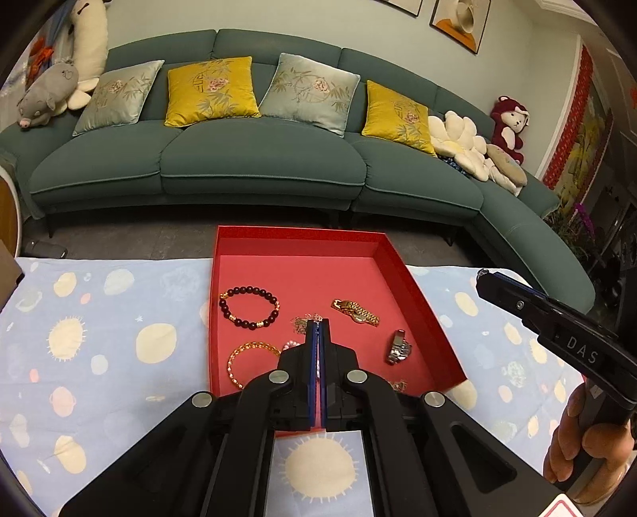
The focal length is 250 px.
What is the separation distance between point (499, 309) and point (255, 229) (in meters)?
0.449

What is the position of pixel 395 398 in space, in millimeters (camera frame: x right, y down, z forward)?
(23, 41, 66)

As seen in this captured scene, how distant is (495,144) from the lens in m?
1.432

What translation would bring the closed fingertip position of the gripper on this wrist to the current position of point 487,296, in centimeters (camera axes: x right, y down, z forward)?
(11.2, -1.5, 0.7)

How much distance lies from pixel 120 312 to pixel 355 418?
283 mm

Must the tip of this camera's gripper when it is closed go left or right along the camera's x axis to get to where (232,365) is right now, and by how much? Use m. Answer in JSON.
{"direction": "left", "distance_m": 0.084}

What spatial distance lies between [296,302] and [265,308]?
0.127 ft

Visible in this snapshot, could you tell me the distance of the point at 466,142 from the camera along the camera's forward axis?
1.240m

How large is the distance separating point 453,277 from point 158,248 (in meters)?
0.944

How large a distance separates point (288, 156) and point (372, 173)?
12.14 inches

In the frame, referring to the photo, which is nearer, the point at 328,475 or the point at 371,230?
the point at 328,475

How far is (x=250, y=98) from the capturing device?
34.63 inches

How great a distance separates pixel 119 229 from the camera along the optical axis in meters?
0.796

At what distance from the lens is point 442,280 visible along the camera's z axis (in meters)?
0.390

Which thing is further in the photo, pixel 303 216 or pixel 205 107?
pixel 303 216

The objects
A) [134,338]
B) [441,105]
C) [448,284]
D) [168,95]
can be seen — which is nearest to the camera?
[134,338]

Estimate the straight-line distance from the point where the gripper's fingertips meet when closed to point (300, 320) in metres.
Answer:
0.148

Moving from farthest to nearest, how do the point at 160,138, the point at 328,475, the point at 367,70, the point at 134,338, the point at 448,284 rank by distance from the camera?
the point at 367,70 → the point at 160,138 → the point at 448,284 → the point at 134,338 → the point at 328,475

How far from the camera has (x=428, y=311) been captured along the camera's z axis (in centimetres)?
27.0

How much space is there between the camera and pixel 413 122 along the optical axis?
3.470 feet

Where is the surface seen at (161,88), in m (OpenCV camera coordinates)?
(-0.753, -0.853, 0.751)

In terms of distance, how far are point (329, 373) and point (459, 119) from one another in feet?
5.641

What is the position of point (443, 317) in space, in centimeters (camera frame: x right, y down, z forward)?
(18.3, 7.4, 32.8)

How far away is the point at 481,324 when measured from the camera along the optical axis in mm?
335

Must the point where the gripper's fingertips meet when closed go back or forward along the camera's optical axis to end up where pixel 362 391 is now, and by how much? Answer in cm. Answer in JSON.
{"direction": "back", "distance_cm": 5.9}

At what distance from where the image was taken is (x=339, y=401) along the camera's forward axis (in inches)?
2.80

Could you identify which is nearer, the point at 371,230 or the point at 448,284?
the point at 448,284
